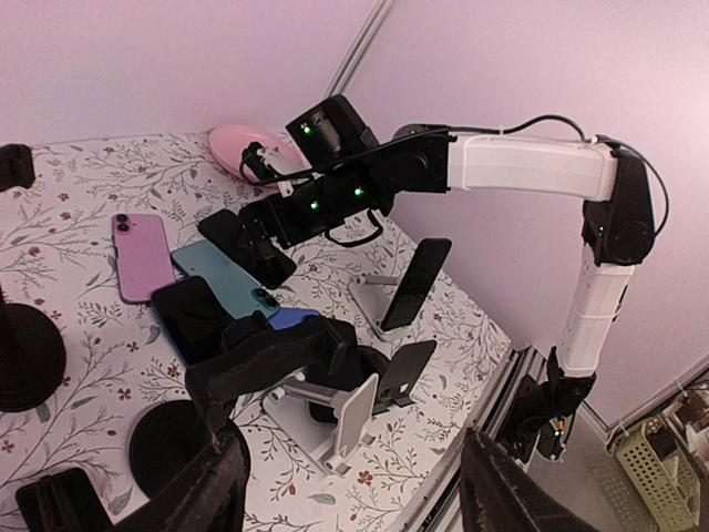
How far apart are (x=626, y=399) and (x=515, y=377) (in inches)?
11.82

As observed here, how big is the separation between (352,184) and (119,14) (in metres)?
0.437

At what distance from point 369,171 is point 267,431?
0.926 feet

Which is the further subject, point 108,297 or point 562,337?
point 562,337

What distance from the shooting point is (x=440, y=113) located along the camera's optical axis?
29.29 inches

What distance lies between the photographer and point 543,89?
0.607 m

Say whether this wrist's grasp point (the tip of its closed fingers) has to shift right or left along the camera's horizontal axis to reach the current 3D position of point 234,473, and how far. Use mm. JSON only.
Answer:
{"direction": "left", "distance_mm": 31}

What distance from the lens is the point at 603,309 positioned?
39.5cm

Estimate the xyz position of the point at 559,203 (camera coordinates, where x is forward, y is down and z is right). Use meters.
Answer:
(0.645, -0.110, 0.401)

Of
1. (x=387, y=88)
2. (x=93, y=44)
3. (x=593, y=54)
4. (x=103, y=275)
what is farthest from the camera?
(x=387, y=88)

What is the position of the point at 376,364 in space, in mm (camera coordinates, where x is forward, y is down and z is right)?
(458, 128, 31)

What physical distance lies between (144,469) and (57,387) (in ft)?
0.372

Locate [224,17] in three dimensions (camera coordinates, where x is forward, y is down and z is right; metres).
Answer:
(0.528, -0.415, -0.216)

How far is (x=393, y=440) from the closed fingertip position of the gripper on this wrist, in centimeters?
36.4

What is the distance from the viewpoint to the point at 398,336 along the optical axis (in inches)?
21.78

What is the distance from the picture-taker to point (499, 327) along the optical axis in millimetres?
725

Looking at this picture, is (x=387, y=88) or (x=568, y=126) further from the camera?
(x=387, y=88)

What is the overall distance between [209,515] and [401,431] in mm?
403

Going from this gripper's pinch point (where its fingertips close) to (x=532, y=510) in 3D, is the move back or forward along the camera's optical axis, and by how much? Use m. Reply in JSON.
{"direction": "back", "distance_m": 0.039}

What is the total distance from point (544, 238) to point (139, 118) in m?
0.789

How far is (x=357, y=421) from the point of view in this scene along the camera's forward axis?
0.343 meters

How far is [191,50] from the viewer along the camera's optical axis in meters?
0.535

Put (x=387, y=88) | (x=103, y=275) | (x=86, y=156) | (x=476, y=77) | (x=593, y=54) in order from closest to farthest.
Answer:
1. (x=103, y=275)
2. (x=86, y=156)
3. (x=593, y=54)
4. (x=476, y=77)
5. (x=387, y=88)

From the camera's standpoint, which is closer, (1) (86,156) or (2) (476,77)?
(1) (86,156)

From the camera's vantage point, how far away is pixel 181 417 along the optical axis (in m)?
0.301

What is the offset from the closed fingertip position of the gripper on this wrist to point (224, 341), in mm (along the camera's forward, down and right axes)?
(81, -12, -62)

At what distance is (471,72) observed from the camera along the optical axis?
0.681m
